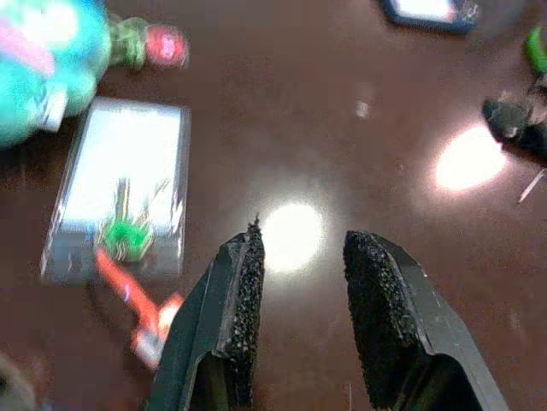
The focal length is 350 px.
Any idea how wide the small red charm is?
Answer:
3.0 centimetres
